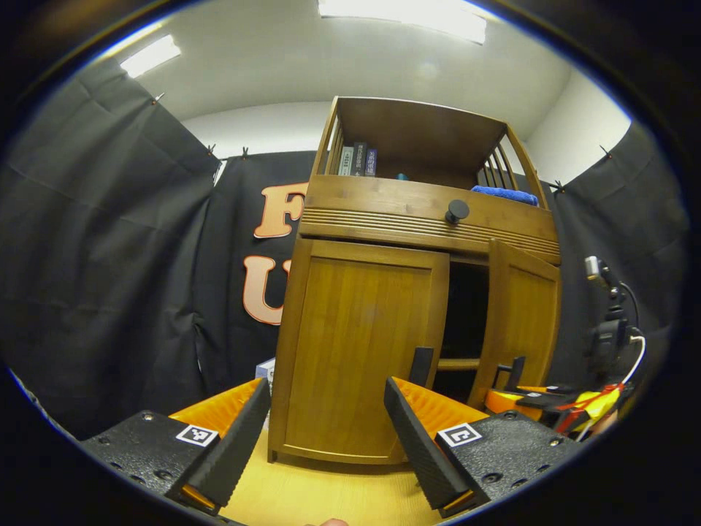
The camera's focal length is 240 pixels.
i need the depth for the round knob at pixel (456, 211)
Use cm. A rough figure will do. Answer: 33
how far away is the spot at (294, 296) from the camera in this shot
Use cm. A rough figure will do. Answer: 35
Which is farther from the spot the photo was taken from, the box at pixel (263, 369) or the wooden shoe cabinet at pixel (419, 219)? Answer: box
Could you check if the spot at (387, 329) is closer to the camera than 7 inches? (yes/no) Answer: No
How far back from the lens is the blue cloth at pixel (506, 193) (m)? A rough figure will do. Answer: 0.38
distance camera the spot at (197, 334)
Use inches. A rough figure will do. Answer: 31
